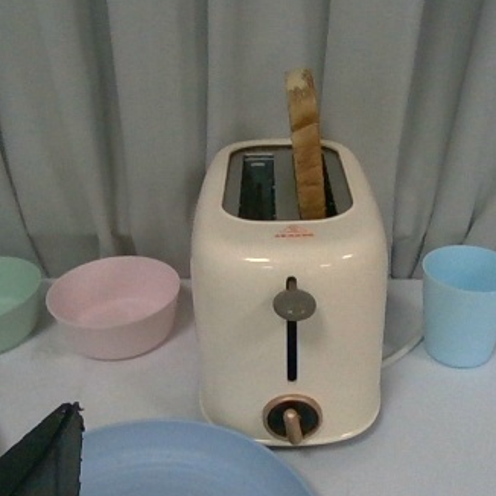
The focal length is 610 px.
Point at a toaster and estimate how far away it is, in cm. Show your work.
Pixel: (241, 324)
Edges: (192, 292), (385, 292)
Apparent size = 385 − 192 = 193 px
True size ≈ 12.3 cm
Distance = focal length × true size / apparent size = 610 × 12.3 / 193 = 38.9 cm
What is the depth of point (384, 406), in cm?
47.2
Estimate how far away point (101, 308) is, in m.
0.589
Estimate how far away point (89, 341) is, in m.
0.508
